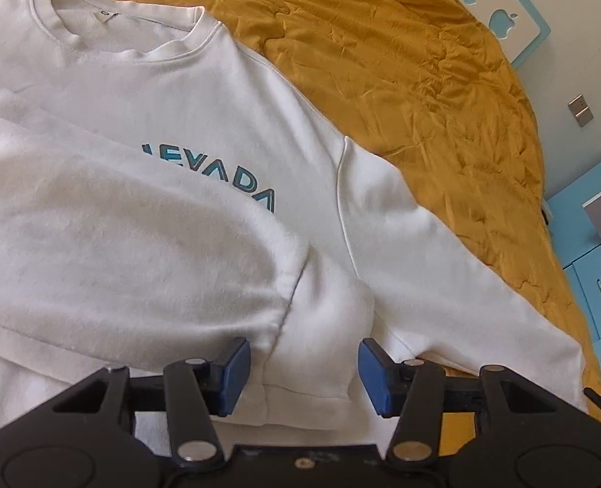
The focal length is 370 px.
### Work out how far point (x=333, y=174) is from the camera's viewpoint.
I'd say 29.2cm.

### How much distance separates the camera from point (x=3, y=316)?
Close to 10.4cm.

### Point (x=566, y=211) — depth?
I'd say 143.3cm.

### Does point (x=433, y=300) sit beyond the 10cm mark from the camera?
yes

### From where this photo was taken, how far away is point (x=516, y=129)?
About 79.9cm from the camera.

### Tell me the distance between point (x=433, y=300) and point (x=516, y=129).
approx 76.9cm

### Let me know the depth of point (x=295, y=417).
It's roughly 16.0cm from the lens.

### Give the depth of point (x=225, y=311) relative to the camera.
It's about 16.3cm away.

